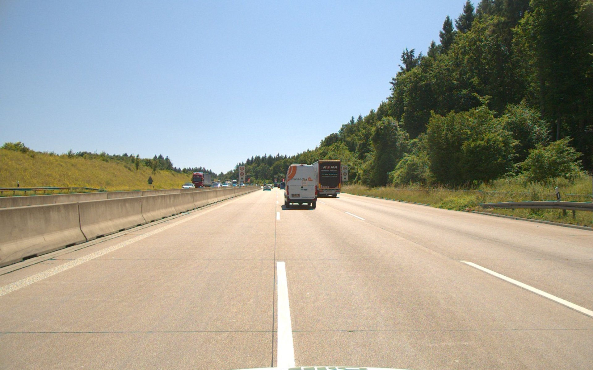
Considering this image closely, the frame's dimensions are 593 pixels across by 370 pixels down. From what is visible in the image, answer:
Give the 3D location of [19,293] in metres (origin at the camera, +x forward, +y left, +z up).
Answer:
(6.85, 3.87, -1.47)

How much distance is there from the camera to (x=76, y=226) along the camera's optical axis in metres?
12.8

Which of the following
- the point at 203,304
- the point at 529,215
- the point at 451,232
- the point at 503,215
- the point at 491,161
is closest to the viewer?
the point at 203,304

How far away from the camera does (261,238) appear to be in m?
13.8

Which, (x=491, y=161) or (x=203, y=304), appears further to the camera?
(x=491, y=161)

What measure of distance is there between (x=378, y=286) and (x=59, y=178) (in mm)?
69890

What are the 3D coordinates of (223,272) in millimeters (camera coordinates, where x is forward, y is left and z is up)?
(8672, 1354, -1493)

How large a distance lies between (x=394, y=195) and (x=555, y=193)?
2334cm

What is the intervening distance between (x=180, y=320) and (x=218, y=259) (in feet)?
14.5

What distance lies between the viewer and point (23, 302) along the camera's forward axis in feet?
21.0

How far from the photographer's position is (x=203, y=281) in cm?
776

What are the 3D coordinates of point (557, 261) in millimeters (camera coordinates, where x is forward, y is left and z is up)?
(9930, -5094, -1508)

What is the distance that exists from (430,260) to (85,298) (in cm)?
646

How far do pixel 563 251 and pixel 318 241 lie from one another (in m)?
5.81

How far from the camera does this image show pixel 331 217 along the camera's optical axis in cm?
2272

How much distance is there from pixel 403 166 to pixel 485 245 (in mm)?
47131

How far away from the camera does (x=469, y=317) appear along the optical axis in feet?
19.0

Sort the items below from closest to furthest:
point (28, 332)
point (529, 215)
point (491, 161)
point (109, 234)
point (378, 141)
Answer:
point (28, 332) < point (109, 234) < point (529, 215) < point (491, 161) < point (378, 141)

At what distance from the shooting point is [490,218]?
22.2 metres

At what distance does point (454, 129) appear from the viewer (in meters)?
41.5

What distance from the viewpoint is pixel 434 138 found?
44200mm

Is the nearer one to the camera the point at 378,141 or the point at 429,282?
the point at 429,282

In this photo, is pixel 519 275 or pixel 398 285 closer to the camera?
pixel 398 285
